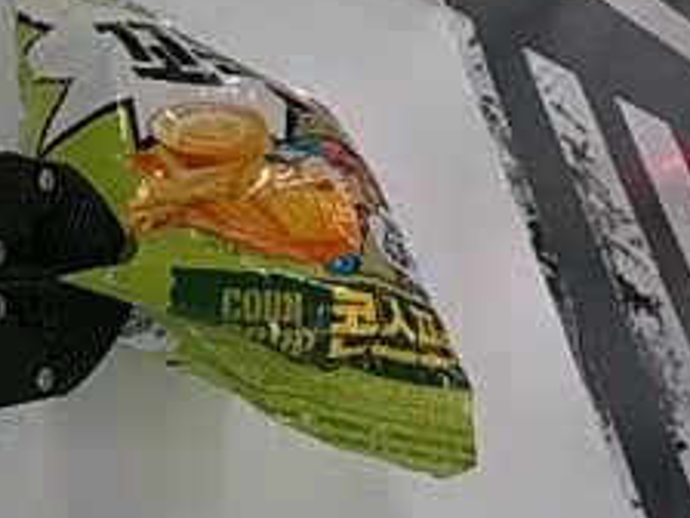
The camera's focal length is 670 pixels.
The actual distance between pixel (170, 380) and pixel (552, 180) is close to 2247 millimeters.
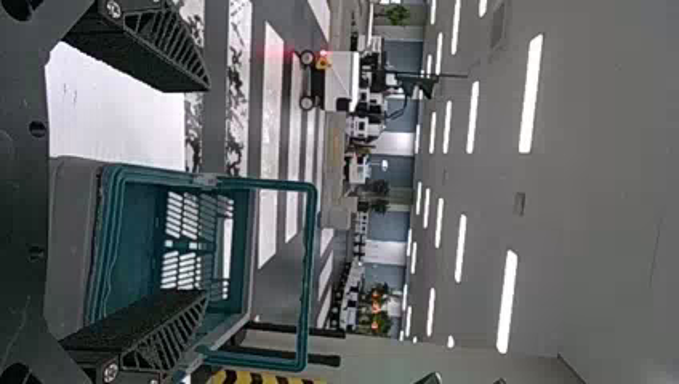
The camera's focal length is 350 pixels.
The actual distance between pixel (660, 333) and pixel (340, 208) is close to 5321 millimeters.
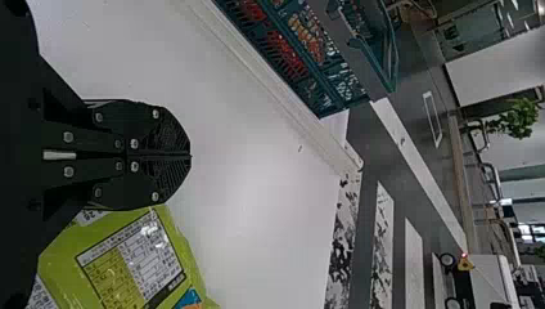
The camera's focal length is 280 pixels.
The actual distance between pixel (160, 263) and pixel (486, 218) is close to 7639 millimeters.
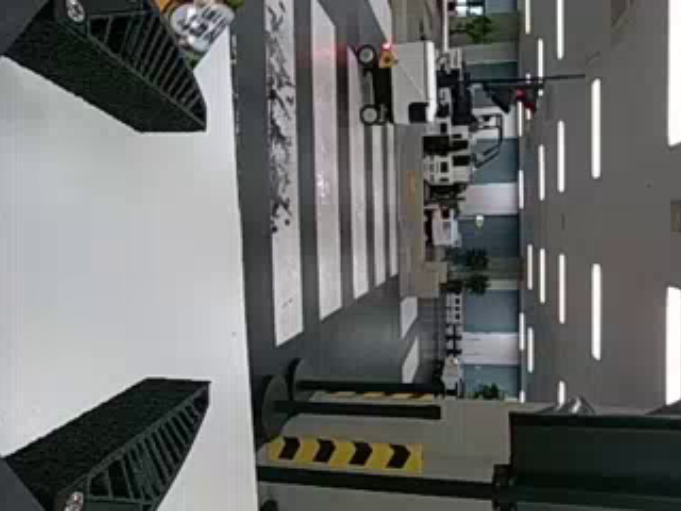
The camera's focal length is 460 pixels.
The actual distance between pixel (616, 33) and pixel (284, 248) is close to 4741 millimeters.
